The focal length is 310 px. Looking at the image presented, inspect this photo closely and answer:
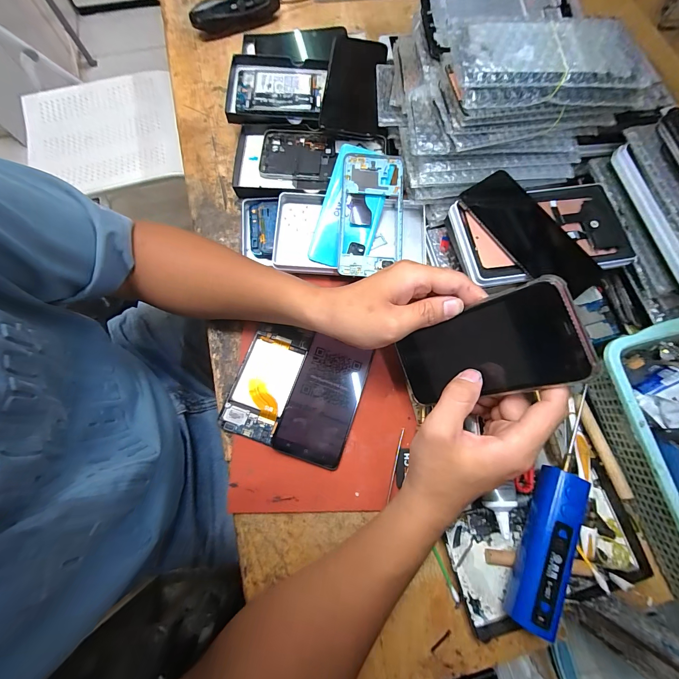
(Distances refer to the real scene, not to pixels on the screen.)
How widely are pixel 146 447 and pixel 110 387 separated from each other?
0.272 ft

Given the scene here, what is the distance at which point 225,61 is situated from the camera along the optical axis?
0.47 m

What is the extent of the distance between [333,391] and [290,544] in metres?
0.15

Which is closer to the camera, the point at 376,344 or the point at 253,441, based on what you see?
the point at 376,344

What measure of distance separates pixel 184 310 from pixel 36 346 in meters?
0.12

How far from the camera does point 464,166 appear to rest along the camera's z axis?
1.114ft

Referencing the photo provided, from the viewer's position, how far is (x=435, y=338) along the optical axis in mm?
288

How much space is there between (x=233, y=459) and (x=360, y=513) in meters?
0.14

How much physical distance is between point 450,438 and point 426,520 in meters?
0.07

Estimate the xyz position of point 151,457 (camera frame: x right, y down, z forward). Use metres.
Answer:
(-0.193, 0.121, 0.325)

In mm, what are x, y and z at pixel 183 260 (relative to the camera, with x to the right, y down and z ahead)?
(-156, -79, 310)

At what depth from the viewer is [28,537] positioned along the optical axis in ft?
0.63

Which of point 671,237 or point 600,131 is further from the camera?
point 600,131

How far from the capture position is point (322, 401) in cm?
33.3

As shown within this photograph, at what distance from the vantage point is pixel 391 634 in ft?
0.95

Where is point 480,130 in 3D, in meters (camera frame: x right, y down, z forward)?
(0.142, -0.209, 0.306)

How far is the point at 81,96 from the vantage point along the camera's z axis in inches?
29.91

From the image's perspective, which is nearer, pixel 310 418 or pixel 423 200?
pixel 310 418

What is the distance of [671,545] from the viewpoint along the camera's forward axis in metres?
0.28

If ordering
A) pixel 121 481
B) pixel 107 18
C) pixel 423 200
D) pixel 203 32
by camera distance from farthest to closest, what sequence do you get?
pixel 107 18
pixel 203 32
pixel 423 200
pixel 121 481

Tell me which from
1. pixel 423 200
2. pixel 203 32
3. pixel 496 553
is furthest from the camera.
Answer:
pixel 203 32

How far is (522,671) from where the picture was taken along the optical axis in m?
0.36

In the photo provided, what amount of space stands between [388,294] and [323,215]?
182 mm
